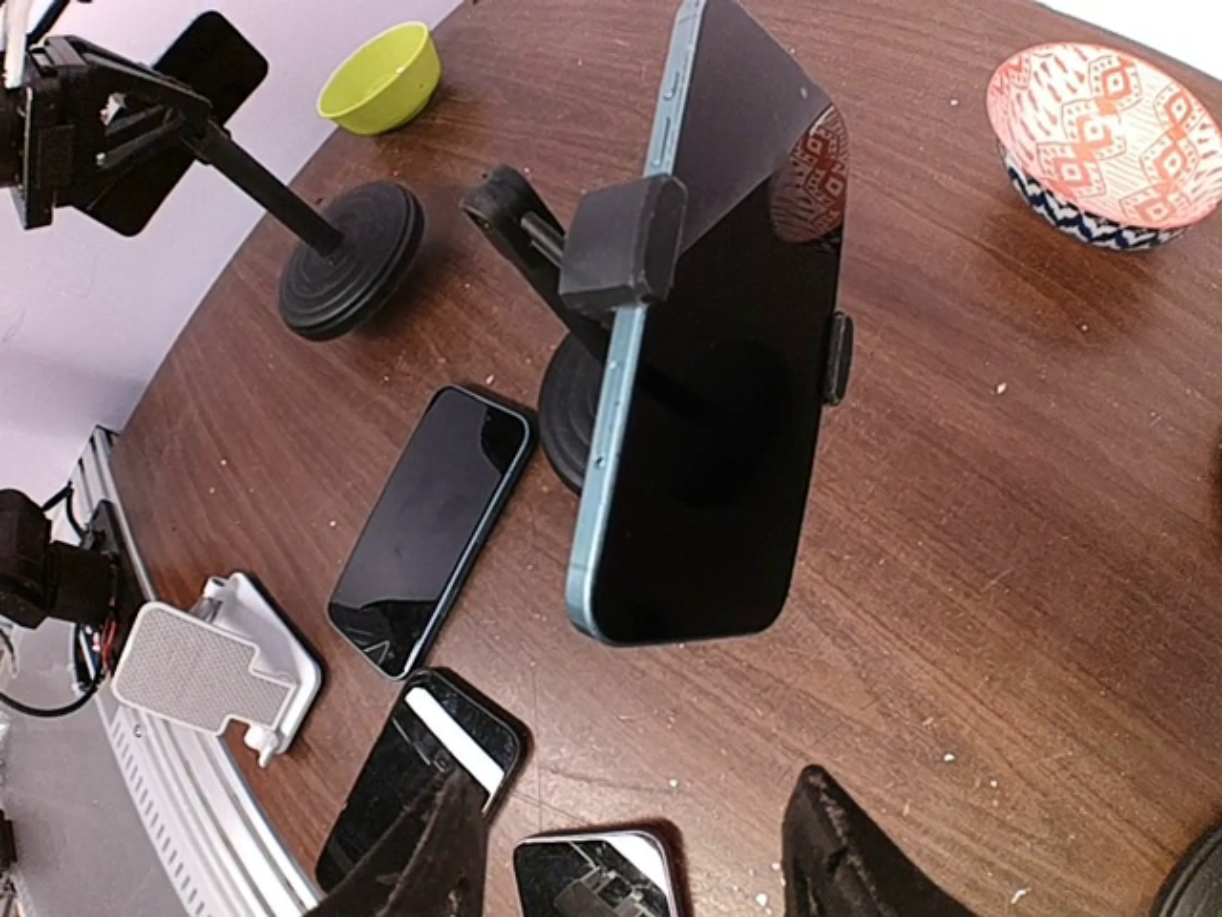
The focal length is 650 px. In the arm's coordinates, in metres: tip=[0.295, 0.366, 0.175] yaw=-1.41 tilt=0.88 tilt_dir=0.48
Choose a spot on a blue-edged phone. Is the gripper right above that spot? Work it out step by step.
Blue-edged phone: at (716, 344)
Going straight down, the gripper lands at: (778, 746)
Error right in the image ≈ 0.016 m (measured parallel to the ground, though from here the point appears left of the landing spot)
Error up in the image ≈ 0.085 m
Image right, in the arm's axes = (cos(yaw), sin(yaw)) = (cos(-1.41), sin(-1.41)) = (0.160, -0.987)
Image up, in the arm's axes = (-sin(yaw), cos(yaw)) = (0.987, 0.160)
Move = error right × image right + error up × image up = 0.016 × (0.160, -0.987) + 0.085 × (0.987, 0.160) = (0.086, -0.002) m
Goal = tip + move = (0.295, 0.366) + (0.086, -0.002) = (0.381, 0.364) m
Distance to move = √(0.086² + (-0.002)²) = 0.086 m
Lined up (within 0.02 m)? 0.086 ≥ 0.02, so no
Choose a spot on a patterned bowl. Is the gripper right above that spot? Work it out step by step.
Patterned bowl: at (1106, 115)
Going straight down, the gripper lands at: (778, 746)
Error right in the image ≈ 0.214 m
Error up in the image ≈ 0.259 m
Image right, in the arm's axes = (cos(yaw), sin(yaw)) = (cos(-1.41), sin(-1.41)) = (0.160, -0.987)
Image up, in the arm's axes = (-sin(yaw), cos(yaw)) = (0.987, 0.160)
Move = error right × image right + error up × image up = 0.214 × (0.160, -0.987) + 0.259 × (0.987, 0.160) = (0.290, -0.170) m
Goal = tip + move = (0.295, 0.366) + (0.290, -0.170) = (0.585, 0.196) m
Distance to move = √(0.290² + (-0.170)²) = 0.336 m
Lined up (within 0.02 m)? 0.336 ≥ 0.02, so no
